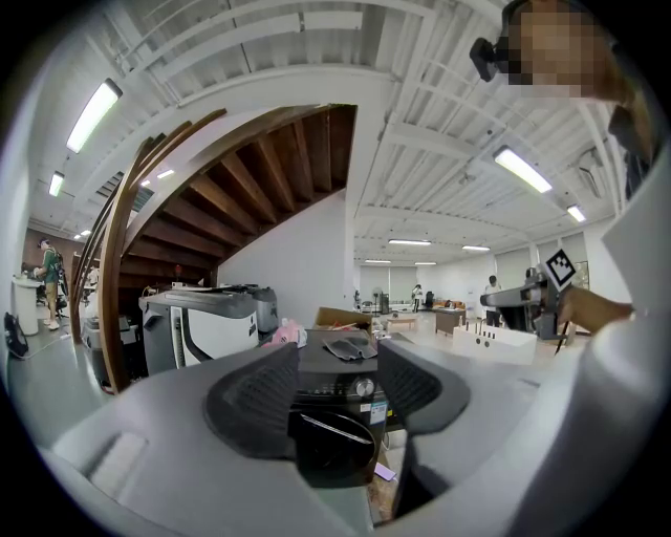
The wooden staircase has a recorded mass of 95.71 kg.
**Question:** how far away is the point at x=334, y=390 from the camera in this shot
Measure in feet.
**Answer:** 1.6

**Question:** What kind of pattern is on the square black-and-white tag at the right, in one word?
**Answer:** Checkered

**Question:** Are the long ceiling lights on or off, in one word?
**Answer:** On

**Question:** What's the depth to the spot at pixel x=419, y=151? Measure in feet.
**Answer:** 4.6

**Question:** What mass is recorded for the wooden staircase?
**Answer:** 95.71 kg

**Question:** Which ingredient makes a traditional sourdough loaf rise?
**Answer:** A sourdough starter

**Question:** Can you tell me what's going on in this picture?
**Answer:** A wide fisheye view from a gripper shows a bright white indoor space with a curved wooden staircase, some machines and boxes, and a person at the right holding a device with a black-and-white tag.

